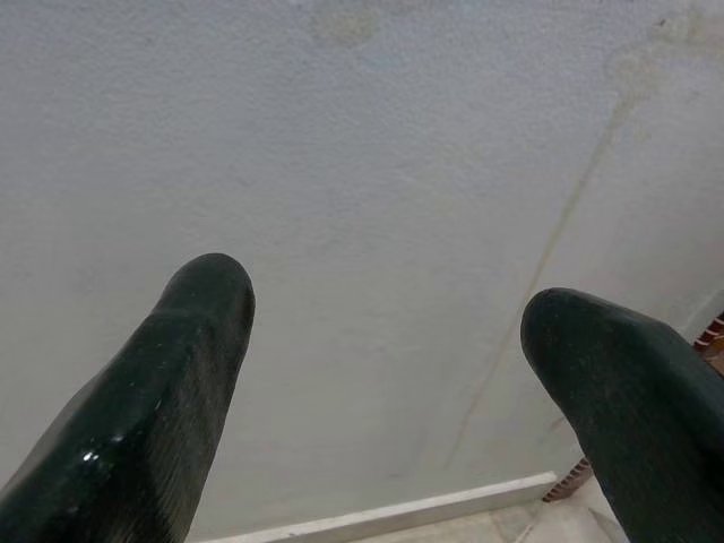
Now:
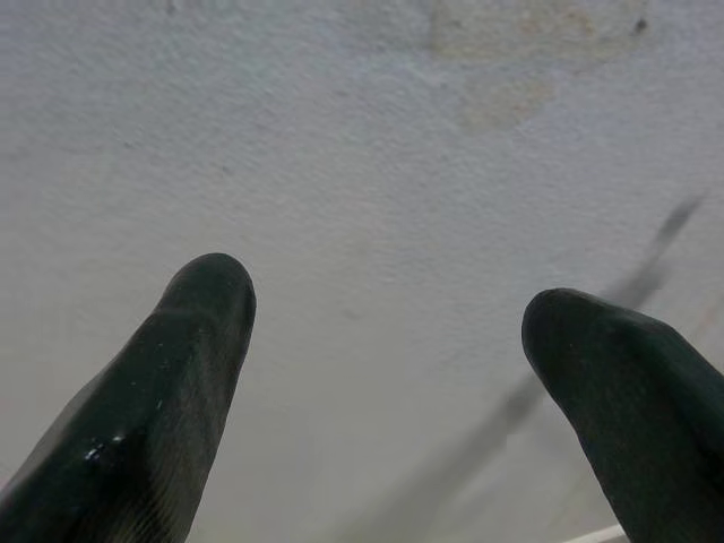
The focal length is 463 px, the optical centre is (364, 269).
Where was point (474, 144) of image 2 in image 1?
[325, 54]
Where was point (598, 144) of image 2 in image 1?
[418, 71]
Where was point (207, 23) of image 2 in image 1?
out of view
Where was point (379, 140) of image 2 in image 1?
[257, 40]
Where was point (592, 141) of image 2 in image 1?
[412, 68]
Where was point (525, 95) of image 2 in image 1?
[358, 23]
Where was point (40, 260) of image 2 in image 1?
out of view
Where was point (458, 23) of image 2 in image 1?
out of view
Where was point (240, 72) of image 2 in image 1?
out of view
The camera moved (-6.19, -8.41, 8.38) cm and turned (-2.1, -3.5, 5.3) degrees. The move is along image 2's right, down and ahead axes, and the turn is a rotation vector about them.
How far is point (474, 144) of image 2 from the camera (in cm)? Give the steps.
Same point in image 1: (325, 54)
Lens distortion: small
Corrected for the turn = (325, 54) rotated by (2.1, 3.5, -5.3) degrees = (332, 37)
Shift in x = 332 - 474 = -142 px
Pixels from centre = 332 - 364 = -32 px
Depth = (focal length * move right - pixels from centre * move ahead) / shift = (463 * (-6.19) - (-32) * 8.38) / (-142) = (-2865.97 - (-268.16)) / (-142) = -2597.81 / (-142) = 18.3 cm
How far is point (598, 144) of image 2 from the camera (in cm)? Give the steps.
Same point in image 1: (418, 71)
Lens distortion: small
Corrected for the turn = (418, 71) rotated by (2.1, 3.5, -5.3) degrees = (428, 43)
Shift in x = 428 - 598 = -170 px
Pixels from centre = 428 - 364 = 64 px
Depth = (focal length * move right - pixels from centre * move ahead) / shift = (463 * (-6.19) - 64 * 8.38) / (-170) = (-2865.97 - 536.32) / (-170) = -3402.29 / (-170) = 20.0 cm
